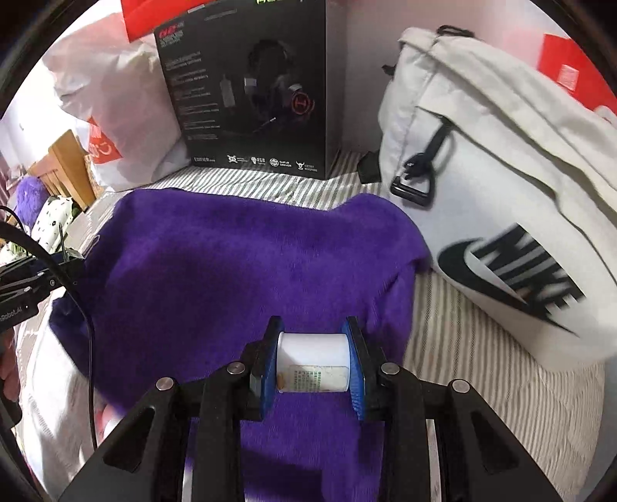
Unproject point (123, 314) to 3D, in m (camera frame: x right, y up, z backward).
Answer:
(-0.188, -0.051, -0.176)

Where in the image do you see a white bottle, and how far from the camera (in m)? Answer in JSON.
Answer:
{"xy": [312, 361], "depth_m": 0.090}

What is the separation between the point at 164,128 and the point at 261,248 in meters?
0.24

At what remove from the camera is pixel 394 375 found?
70mm

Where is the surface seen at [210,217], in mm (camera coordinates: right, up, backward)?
(-102, 45, -218)

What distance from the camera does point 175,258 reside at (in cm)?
21.1

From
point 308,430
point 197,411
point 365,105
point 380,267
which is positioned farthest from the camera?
point 365,105

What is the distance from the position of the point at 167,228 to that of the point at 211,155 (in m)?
0.13

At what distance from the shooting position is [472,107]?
104 millimetres

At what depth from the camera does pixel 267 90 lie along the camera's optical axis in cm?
19.3

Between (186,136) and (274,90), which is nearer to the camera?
(274,90)

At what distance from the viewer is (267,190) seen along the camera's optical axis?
0.889ft

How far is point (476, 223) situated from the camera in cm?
13.0

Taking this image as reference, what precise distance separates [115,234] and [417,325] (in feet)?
1.12

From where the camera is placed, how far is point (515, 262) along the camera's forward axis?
0.12 meters

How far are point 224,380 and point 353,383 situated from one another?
0.151 ft

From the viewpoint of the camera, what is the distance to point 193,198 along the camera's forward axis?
21.5 centimetres

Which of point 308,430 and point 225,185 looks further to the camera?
point 225,185
